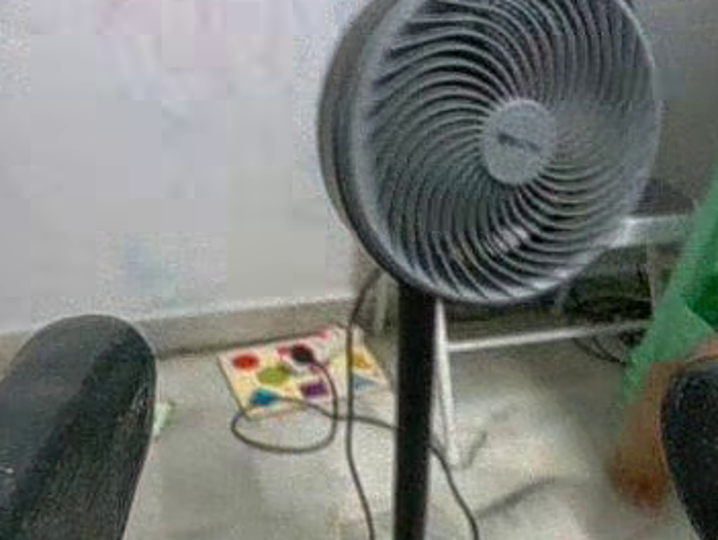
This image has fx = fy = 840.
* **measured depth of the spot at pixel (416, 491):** 84.3 cm
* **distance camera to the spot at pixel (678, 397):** 10.0 cm
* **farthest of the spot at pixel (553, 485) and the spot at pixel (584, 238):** The spot at pixel (553, 485)
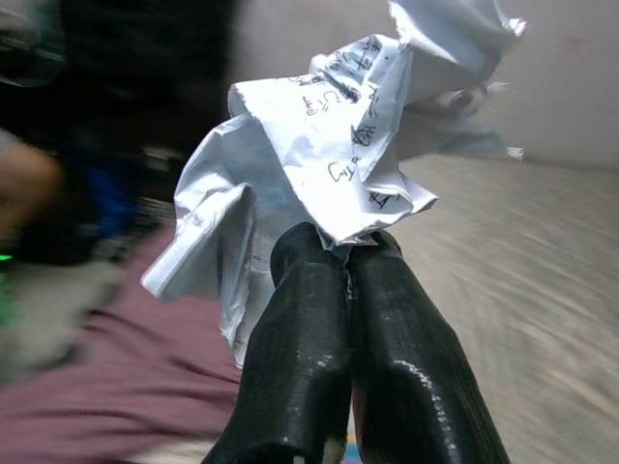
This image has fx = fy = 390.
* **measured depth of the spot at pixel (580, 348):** 60.0 cm
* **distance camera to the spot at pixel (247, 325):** 11.9 cm
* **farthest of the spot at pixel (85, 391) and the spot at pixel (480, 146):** The spot at pixel (85, 391)
